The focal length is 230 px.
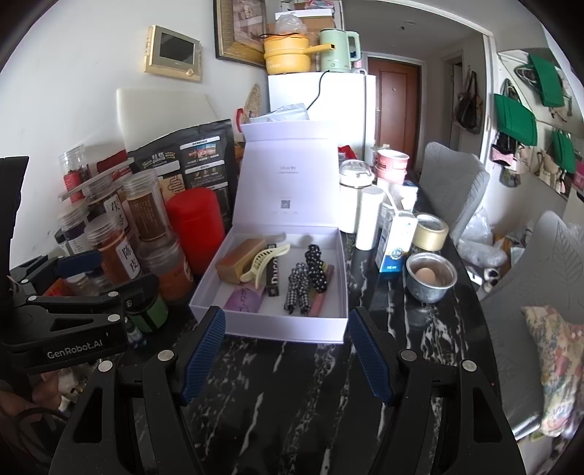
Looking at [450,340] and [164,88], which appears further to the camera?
[164,88]

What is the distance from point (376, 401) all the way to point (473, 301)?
28.9 centimetres

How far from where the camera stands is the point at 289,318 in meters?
0.276

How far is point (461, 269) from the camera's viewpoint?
0.395 m

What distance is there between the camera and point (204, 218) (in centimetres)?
37.0

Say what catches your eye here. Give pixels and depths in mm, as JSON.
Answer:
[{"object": "white box", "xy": [277, 331], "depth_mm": 298}, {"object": "black marble table", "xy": [292, 384], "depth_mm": 254}]

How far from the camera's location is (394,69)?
2.446 m

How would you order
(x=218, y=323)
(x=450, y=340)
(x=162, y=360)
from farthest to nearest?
(x=450, y=340), (x=218, y=323), (x=162, y=360)

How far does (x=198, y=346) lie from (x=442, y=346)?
0.351 m

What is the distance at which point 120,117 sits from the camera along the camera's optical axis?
33.3 centimetres

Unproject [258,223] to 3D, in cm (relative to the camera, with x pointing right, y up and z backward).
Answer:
(-5.8, 5.4, -46.0)

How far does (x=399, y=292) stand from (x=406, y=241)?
9.3 cm

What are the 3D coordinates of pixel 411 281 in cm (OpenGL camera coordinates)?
(21.2, -5.5, -34.0)

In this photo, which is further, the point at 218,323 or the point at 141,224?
the point at 141,224

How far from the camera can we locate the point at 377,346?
0.085m

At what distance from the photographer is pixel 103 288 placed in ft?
0.914

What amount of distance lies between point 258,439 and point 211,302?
236mm

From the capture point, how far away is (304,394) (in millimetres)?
242
